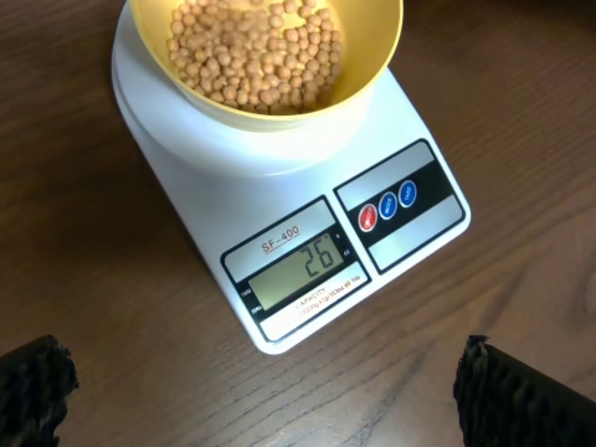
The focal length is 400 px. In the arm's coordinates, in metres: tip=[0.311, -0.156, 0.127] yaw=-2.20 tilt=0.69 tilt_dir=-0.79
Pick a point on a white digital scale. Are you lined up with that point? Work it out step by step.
White digital scale: pixel (312, 224)
Where the gripper would land, going straight down: (232, 336)
Offset right in the picture ≈ 0.040 m
Offset up in the picture ≈ 0.062 m
Picture right, in the arm's axes = (cos(yaw), sin(yaw)) = (cos(-2.20), sin(-2.20)) = (-0.589, -0.808)
Picture up, in the arm's axes = (-sin(yaw), cos(yaw)) = (0.808, -0.589)
Move = offset right × picture right + offset up × picture up = 0.040 × (-0.589, -0.808) + 0.062 × (0.808, -0.589) = (0.027, -0.069) m
New position = tip + move = (0.311, -0.156) + (0.027, -0.069) = (0.338, -0.225) m
Length of the move = √(0.027² + (-0.069)²) = 0.074 m
Lined up (within 0.02 m)? 0.074 ≥ 0.02, so no
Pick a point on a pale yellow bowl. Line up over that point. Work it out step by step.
Pale yellow bowl: pixel (376, 39)
Where the gripper would land, going straight down: (232, 336)
Offset right in the picture ≈ 0.059 m
Offset up in the picture ≈ 0.140 m
Picture right, in the arm's axes = (cos(yaw), sin(yaw)) = (cos(-2.20), sin(-2.20)) = (-0.589, -0.808)
Picture up, in the arm's axes = (-sin(yaw), cos(yaw)) = (0.808, -0.589)
Move = offset right × picture right + offset up × picture up = 0.059 × (-0.589, -0.808) + 0.140 × (0.808, -0.589) = (0.078, -0.130) m
New position = tip + move = (0.311, -0.156) + (0.078, -0.130) = (0.389, -0.286) m
Length of the move = √(0.078² + (-0.130)²) = 0.152 m
Lined up already (within 0.02 m)? 0.152 ≥ 0.02, so no
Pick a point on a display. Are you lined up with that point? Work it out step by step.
Display: pixel (312, 261)
Where the gripper would land, going straight down: (232, 336)
Offset right in the picture ≈ 0.042 m
Offset up in the picture ≈ 0.041 m
Picture right, in the arm's axes = (cos(yaw), sin(yaw)) = (cos(-2.20), sin(-2.20)) = (-0.589, -0.808)
Picture up, in the arm's axes = (-sin(yaw), cos(yaw)) = (0.808, -0.589)
Move = offset right × picture right + offset up × picture up = 0.042 × (-0.589, -0.808) + 0.041 × (0.808, -0.589) = (0.008, -0.058) m
New position = tip + move = (0.311, -0.156) + (0.008, -0.058) = (0.319, -0.214) m
Length of the move = √(0.008² + (-0.058)²) = 0.059 m
Lined up (within 0.02 m)? 0.059 ≥ 0.02, so no
